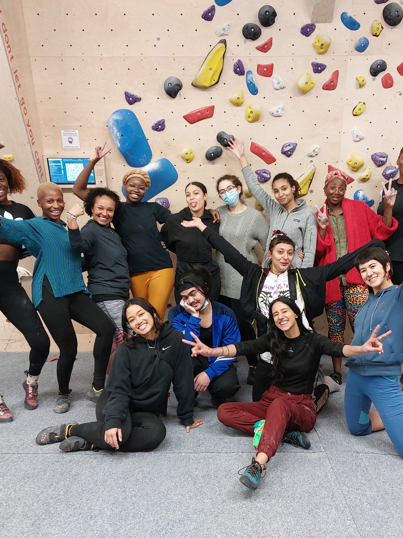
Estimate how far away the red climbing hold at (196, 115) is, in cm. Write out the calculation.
Endpoints: (184, 118), (214, 108)
Physical size: about 25.6 cm
Size in pixels = sqrt((214 - 184)^2 + (118 - 108)^2) = 32 px
Focal length: about 390 px
Distance = focal length * physical size / size in pixels = 390 * 25.6 / 32 = 312.0 cm
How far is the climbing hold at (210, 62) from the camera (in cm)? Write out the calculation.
Endpoints: (225, 39), (199, 87)
Physical size: about 41.6 cm
Size in pixels = sqrt((225 - 199)^2 + (87 - 39)^2) = 55 px
Distance = focal length * physical size / size in pixels = 390 * 41.6 / 55 = 295.0 cm
